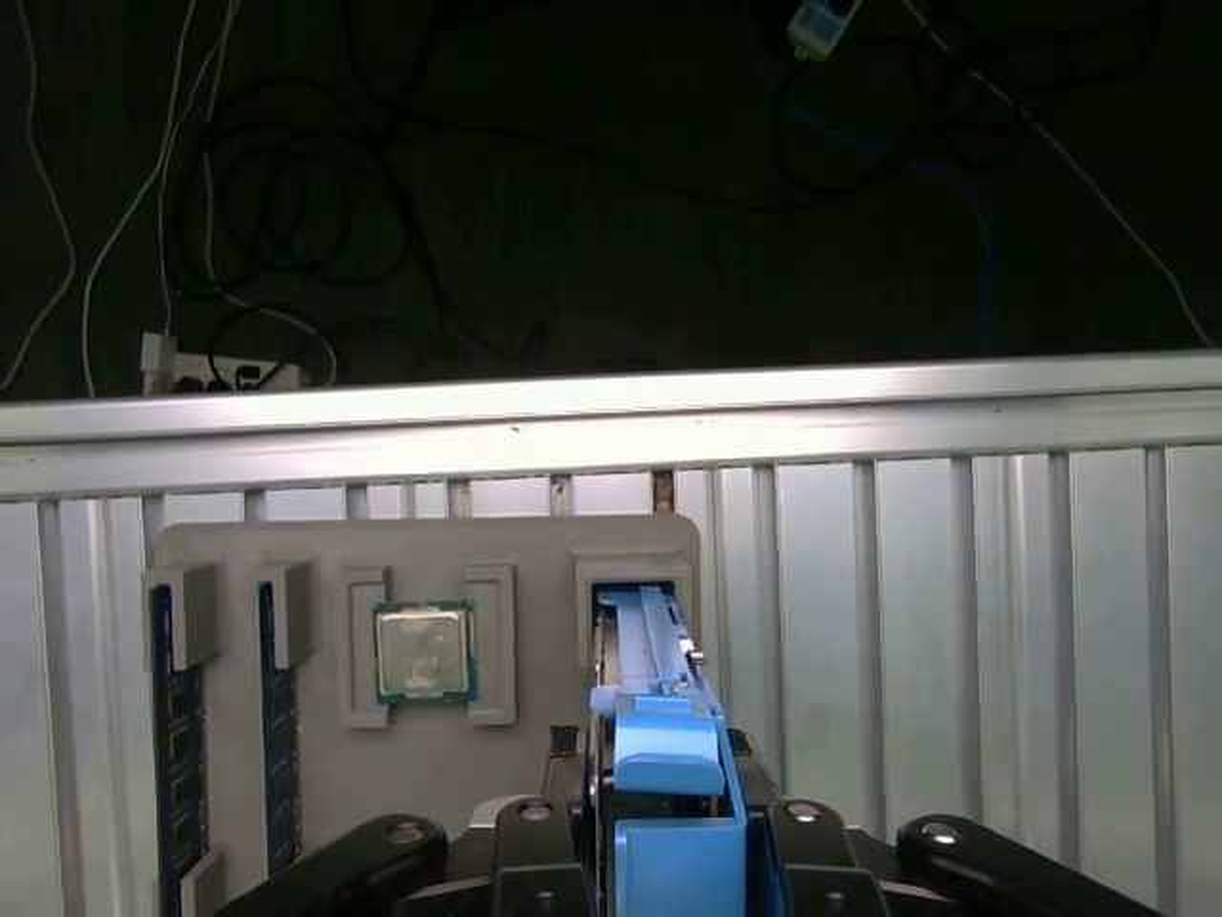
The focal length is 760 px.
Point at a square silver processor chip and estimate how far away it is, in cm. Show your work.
Location: (422, 639)
Edges: (420, 607), (424, 698)
Size in pixels = √((424 - 420)² + (698 - 607)²) = 91 px
True size ≈ 3.4 cm
Distance from the camera = focal length × true size / size in pixels = 760 × 3.4 / 91 = 28.4 cm
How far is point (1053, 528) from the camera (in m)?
0.303
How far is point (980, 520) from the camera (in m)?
0.302
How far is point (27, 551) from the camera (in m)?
0.291
